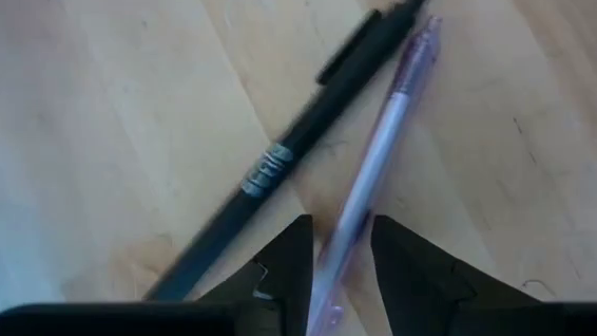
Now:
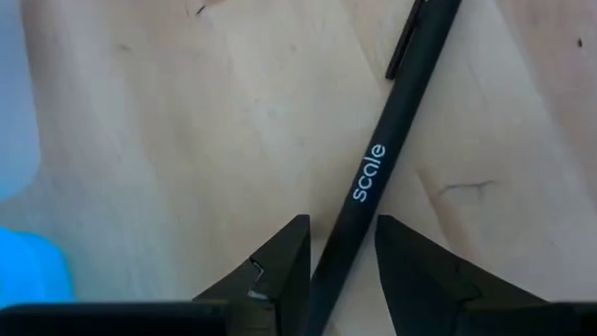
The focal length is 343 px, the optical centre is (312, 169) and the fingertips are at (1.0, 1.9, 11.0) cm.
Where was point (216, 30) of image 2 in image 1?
[69, 13]
